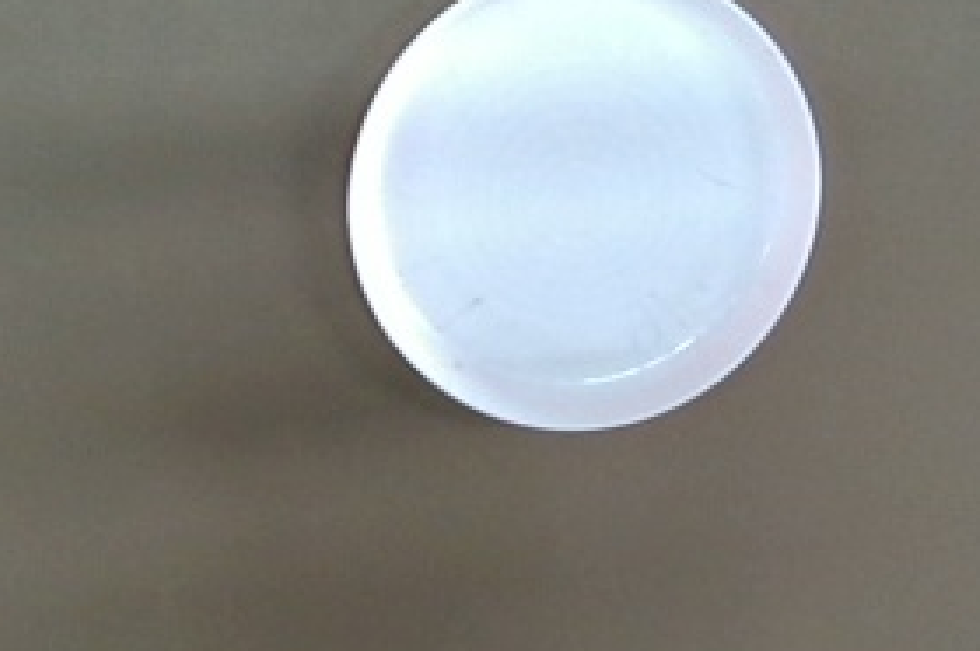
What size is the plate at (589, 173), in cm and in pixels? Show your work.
Actual size ≈ 18.5 cm
Edge pixels: (413, 364), (755, 23)
Size in pixels = √((755 − 413)² + (364 − 23)²) = 483 px
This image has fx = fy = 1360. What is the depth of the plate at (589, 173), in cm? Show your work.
Distance from the camera = focal length × actual size / size in pixels = 1360 × 18.5 / 483 = 52.1 cm
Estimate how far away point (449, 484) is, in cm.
57.6
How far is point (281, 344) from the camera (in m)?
0.548
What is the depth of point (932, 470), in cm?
59.9
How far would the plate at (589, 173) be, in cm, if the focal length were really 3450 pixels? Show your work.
Distance from the camera = focal length × actual size / size in pixels = 3450 × 18.5 / 483 = 132.1 cm
